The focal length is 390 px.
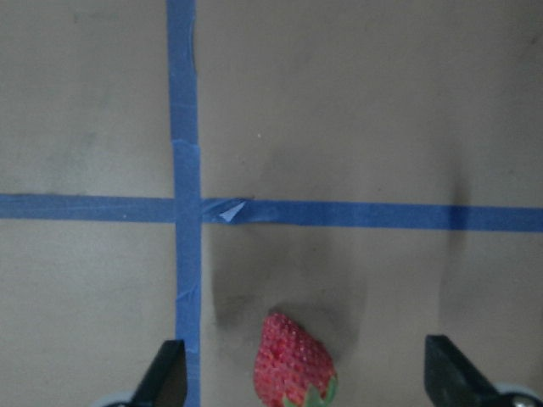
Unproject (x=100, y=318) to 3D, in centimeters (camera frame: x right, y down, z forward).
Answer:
(-7.1, 4.7, 16.2)

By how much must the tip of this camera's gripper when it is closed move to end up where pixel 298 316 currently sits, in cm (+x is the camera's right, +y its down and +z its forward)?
(-0.2, -1.2, 0.2)

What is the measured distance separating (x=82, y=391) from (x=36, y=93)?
12.4cm

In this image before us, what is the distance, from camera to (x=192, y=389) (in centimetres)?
17.1

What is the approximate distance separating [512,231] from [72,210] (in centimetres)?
17.1

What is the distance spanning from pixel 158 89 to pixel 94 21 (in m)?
0.030

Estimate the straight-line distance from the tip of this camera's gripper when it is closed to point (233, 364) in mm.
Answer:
31

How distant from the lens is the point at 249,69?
0.454 ft

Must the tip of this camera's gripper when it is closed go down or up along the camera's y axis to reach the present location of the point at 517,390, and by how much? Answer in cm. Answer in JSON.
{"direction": "down", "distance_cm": 2.4}

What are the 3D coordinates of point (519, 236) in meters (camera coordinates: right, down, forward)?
(0.097, 0.012, 0.154)

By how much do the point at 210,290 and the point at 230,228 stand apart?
0.090 feet

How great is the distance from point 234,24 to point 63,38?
0.195ft

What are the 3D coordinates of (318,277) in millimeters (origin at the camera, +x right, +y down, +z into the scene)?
(18, 29, 158)

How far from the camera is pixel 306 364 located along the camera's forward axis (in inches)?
5.63

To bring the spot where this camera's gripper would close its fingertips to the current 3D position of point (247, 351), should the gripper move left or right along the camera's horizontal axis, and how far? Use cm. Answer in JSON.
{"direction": "left", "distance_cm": 2.3}

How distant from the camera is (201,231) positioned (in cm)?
15.3

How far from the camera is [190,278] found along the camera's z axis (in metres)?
0.158

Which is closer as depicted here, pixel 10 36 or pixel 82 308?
pixel 10 36

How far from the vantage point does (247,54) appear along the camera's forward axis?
0.137m

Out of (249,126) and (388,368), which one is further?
(388,368)

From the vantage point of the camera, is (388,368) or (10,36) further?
(388,368)

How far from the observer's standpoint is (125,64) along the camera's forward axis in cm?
13.8

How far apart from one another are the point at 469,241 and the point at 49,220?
0.163m

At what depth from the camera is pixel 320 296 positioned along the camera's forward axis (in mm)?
160

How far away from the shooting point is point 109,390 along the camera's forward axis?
170 millimetres
